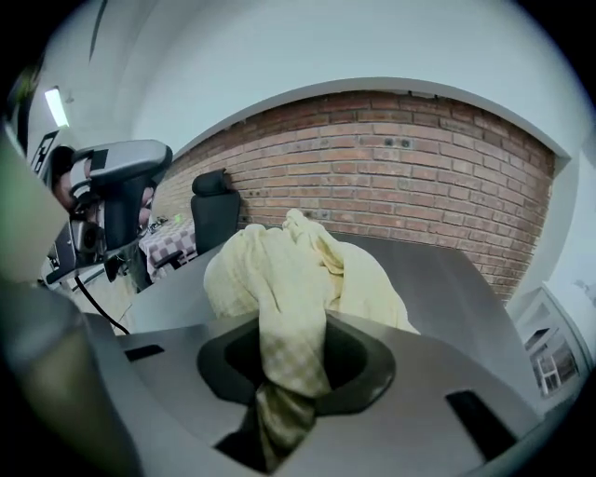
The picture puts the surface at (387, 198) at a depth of 21.5 inches.
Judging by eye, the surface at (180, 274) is 17.5 inches from the camera.
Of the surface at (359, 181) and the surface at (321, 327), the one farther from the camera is the surface at (359, 181).
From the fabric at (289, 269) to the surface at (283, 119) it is 31.1 inches.
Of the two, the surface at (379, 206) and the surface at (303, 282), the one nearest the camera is the surface at (303, 282).
